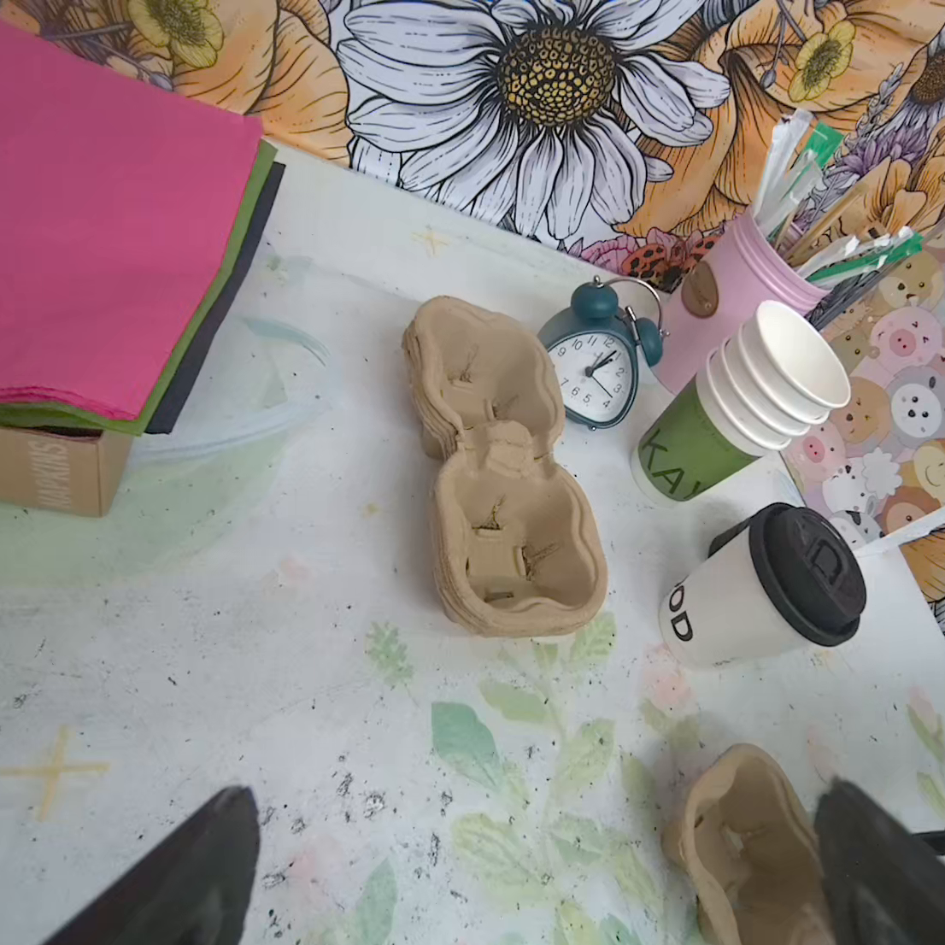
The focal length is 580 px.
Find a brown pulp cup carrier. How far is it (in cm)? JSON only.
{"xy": [513, 521], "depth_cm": 37.1}
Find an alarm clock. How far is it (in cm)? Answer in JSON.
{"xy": [592, 336], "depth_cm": 43.8}
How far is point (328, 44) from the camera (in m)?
0.443
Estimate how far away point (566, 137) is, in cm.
54.5
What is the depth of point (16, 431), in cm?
21.9
